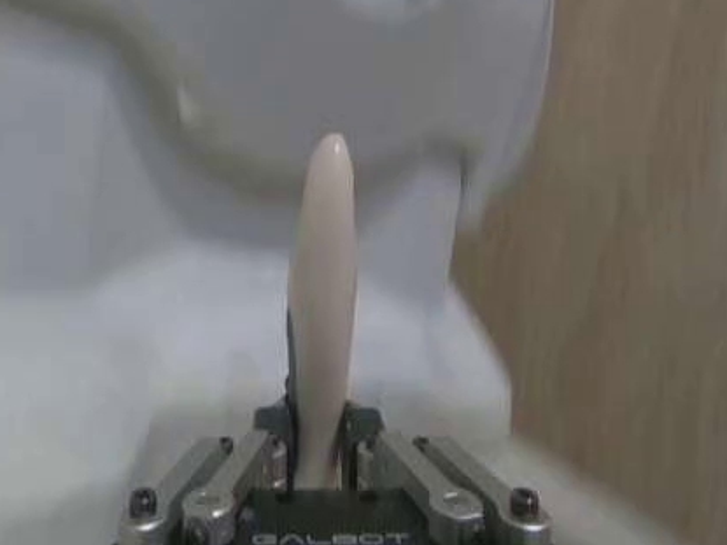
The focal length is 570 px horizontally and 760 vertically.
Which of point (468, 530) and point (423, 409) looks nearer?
point (468, 530)

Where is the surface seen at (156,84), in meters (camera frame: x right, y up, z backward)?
(-0.095, 0.064, -0.249)

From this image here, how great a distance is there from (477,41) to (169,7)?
8.08 inches

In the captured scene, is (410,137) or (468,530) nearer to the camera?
(468,530)

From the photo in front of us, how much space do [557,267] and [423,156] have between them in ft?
1.215

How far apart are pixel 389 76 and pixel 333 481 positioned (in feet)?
0.652

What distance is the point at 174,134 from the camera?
266mm

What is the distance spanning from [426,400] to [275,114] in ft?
0.542

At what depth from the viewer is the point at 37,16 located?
203 mm

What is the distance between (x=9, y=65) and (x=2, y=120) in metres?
0.016

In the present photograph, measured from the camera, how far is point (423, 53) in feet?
1.108

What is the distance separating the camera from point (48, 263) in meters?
0.223

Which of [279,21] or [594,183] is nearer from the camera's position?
[279,21]

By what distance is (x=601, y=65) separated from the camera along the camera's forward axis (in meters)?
0.684

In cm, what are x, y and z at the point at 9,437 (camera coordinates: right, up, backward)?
(-12.2, -4.3, -18.3)

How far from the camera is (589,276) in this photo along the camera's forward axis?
2.233 ft

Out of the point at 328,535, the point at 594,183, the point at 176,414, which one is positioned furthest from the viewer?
the point at 594,183

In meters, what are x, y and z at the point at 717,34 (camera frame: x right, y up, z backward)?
(0.356, 0.182, -0.616)

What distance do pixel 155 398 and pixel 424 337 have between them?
209mm

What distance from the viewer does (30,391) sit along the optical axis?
19.7cm

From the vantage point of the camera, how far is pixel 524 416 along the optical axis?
0.715 metres

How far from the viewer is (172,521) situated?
0.120m

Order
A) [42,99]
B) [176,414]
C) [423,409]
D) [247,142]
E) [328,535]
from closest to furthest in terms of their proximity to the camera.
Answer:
[328,535] → [42,99] → [176,414] → [247,142] → [423,409]
